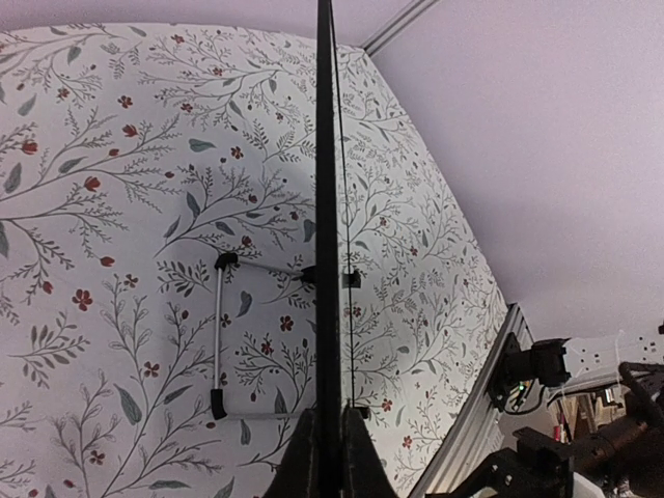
In this image, the depth of the spot at pixel (283, 91) is roughly 0.49m.
Of the two, the spot at pixel (606, 385) and the spot at pixel (176, 111), the one nearest the camera is the spot at pixel (176, 111).
The z-distance from the camera to the spot at pixel (275, 430) is 0.30m.
The straight-line distance between the spot at pixel (606, 385) and the spot at pixel (275, 430) is 0.85m.
The distance from the camera to the spot at pixel (482, 116) is 0.69m.
From the lens, the spot at pixel (529, 168) is about 0.66m away.
